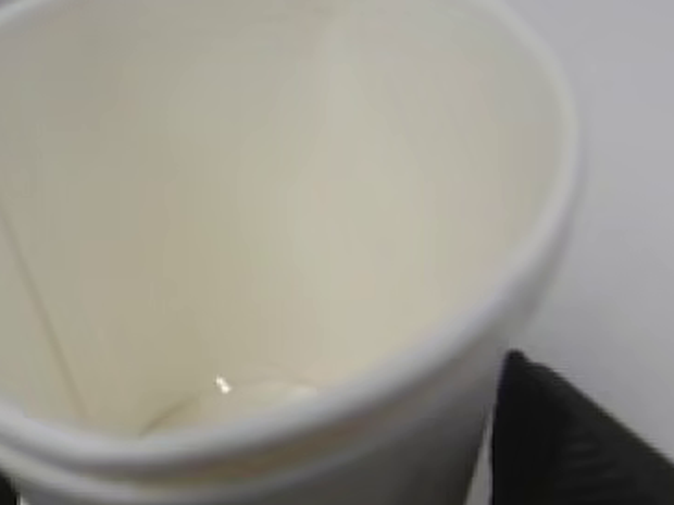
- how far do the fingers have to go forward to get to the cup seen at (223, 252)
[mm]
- 30 mm ahead.
